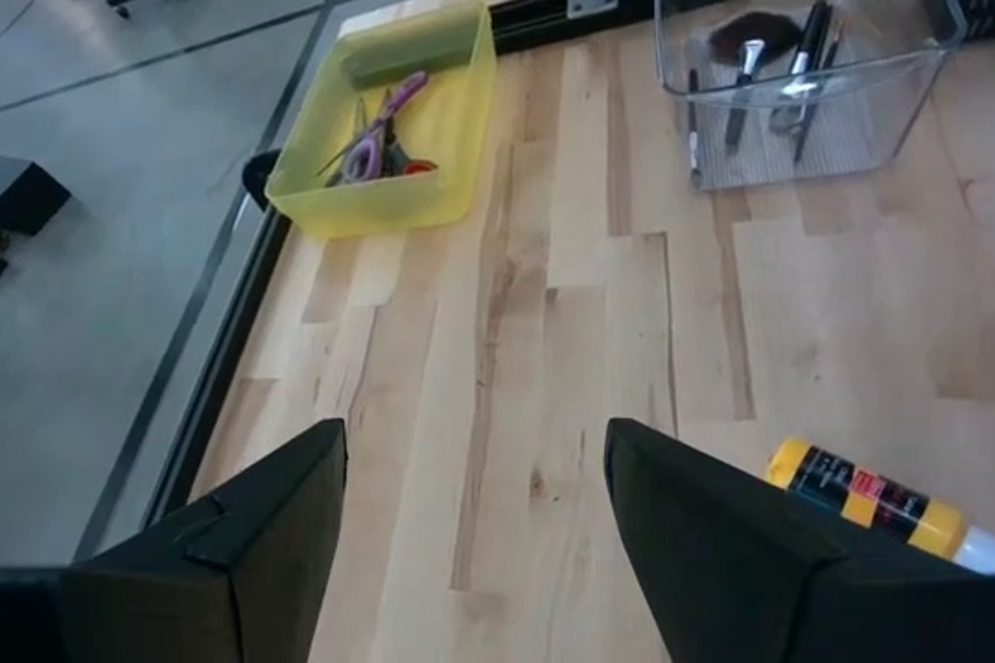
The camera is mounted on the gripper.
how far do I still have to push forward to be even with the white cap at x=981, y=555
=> About 11.4cm, forward only.
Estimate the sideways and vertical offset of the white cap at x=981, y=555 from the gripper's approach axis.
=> Move the gripper 23.2cm right and 12.1cm down.
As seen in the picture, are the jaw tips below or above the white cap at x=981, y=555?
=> In the picture, the jaw tips are above the white cap at x=981, y=555.
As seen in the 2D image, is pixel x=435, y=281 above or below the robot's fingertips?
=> In the 2D image, pixel x=435, y=281 is above the robot's fingertips.
